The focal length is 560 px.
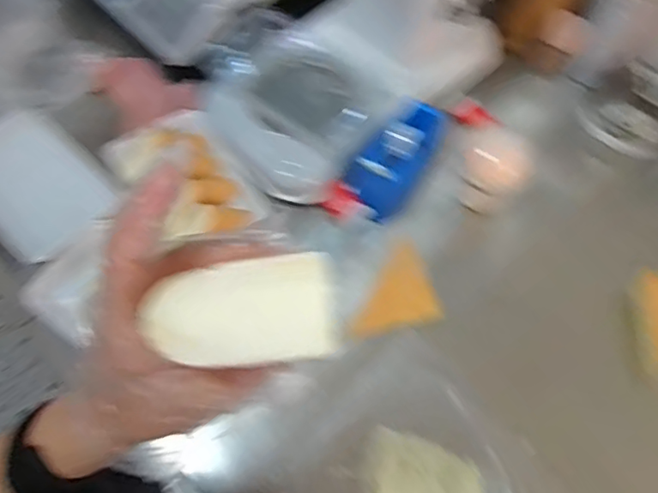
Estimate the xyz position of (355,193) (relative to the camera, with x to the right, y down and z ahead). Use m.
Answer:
(0.033, -0.066, 0.695)

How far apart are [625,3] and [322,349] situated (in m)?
0.731

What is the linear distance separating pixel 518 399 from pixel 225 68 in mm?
546

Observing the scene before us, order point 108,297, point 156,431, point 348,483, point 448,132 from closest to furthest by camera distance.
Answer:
point 108,297 < point 156,431 < point 348,483 < point 448,132

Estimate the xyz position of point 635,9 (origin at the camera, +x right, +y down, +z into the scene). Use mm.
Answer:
(392, -304, 735)

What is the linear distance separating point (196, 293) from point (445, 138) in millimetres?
530

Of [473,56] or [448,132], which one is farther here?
[473,56]

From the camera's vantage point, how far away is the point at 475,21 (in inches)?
29.43

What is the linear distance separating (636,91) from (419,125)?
0.315 m

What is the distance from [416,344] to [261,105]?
0.352m

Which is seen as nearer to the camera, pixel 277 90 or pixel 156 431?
pixel 156 431

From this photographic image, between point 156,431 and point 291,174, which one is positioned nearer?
point 156,431

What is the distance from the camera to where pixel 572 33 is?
78.7 centimetres

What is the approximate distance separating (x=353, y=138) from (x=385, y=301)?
7.96 inches

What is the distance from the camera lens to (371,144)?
0.674 metres

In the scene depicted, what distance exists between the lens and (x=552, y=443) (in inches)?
23.79

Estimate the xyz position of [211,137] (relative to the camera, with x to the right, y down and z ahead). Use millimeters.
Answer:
(-154, -143, 737)

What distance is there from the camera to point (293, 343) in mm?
225

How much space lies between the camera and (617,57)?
77.7cm

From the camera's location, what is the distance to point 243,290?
8.79 inches

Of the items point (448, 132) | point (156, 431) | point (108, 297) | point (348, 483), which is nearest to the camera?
point (108, 297)

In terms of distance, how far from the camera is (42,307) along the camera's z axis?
1.982 ft

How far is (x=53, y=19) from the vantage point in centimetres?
76.4
